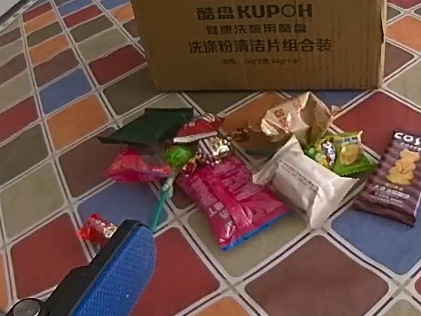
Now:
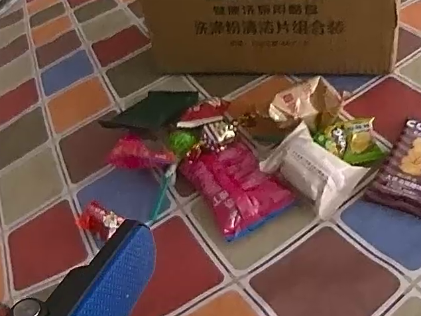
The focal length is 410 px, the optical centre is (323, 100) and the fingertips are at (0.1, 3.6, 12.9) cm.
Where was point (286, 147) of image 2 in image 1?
[277, 160]
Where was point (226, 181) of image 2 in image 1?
[221, 193]
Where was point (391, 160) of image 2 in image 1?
[379, 170]
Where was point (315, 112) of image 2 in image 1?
[306, 126]
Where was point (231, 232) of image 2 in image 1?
[226, 241]
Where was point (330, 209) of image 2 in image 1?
[321, 218]
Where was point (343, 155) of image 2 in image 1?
[332, 167]
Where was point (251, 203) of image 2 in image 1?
[245, 213]
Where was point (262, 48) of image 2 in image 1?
[253, 65]
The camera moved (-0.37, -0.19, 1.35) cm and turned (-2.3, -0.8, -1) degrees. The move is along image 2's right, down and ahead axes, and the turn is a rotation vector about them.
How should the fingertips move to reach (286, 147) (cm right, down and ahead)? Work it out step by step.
Same point in image 1: (277, 160)
Lens distortion: small
With the camera's turn undone = (277, 160) rotated by (2.3, 0.8, 1) degrees = (282, 142)
Shift in y = 142 - 147 = -5 px, too small to triangulate
Depth by eye: about 27.6 cm
Right of the camera = (x - centre x) * depth / focal length = (286 - 323) * 27.6 / 410 = -2.5 cm
Down from the camera = (y - centre y) * depth / focal length = (147 - 100) * 27.6 / 410 = 3.2 cm
From the fingertips = (right, down, depth) - fingertips = (-2.5, 3.2, 27.6) - (0.1, 3.6, 12.9) = (-2.6, -0.4, 14.7) cm
Between the fingers? no
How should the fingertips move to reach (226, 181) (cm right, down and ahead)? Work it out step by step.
Same point in image 1: (221, 193)
Lens distortion: small
With the camera's turn undone = (221, 193) rotated by (2.3, 0.8, 1) degrees = (226, 174)
Shift in y = 174 - 181 = -7 px, too small to triangulate
Depth by eye: about 26.9 cm
Right of the camera: about -6.6 cm
Down from the camera: about 5.5 cm
From the fingertips = (right, down, depth) - fingertips = (-6.6, 5.5, 26.9) - (0.1, 3.6, 12.9) = (-6.7, 1.9, 14.0) cm
Between the fingers? no
